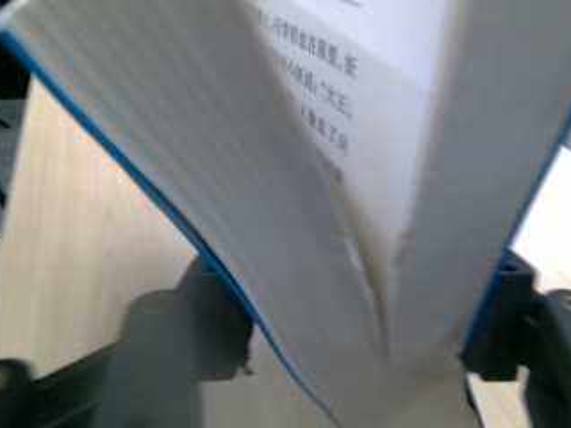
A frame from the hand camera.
Input: Of the spot at 47,282 and the spot at 243,106, which sits deeper in the scene?
a: the spot at 47,282
b: the spot at 243,106
Output: a
Input: Depth of the spot at 100,329 from the viewer?
a: 158 mm
b: 245 mm
Output: b
Input: How far into the scene is the spot at 307,353, counting from the camera?
a: 99 mm
b: 410 mm
c: 836 mm
d: 201 mm
Output: a
Input: Estimate the camera's range to the spot at 11,246.
a: 286 mm
b: 441 mm
Output: a
Input: What's the z-distance of the spot at 124,280 from the camera?
a: 272 mm
b: 413 mm
c: 627 mm
Output: a
Input: What's the camera's distance to the spot at 38,241?
a: 140 mm
b: 292 mm
Output: b
